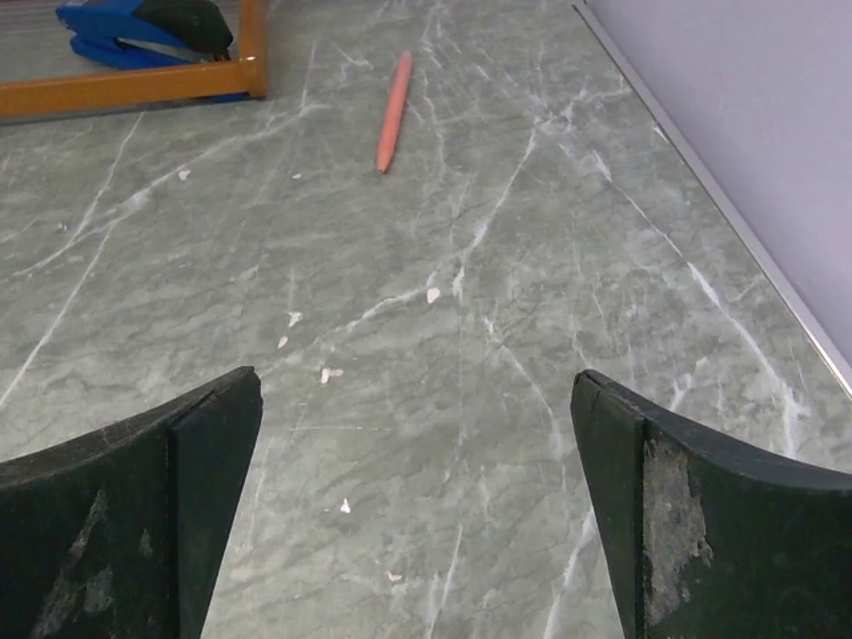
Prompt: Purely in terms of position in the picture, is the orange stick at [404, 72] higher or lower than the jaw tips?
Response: Higher.

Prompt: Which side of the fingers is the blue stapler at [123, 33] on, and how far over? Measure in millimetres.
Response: 230 mm to the left.

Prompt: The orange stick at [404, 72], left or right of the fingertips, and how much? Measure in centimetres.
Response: 2.3 cm to the left.

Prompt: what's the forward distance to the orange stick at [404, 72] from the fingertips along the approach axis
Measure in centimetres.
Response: 32.3 cm.

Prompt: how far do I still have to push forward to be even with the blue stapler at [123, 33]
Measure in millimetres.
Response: 323 mm.

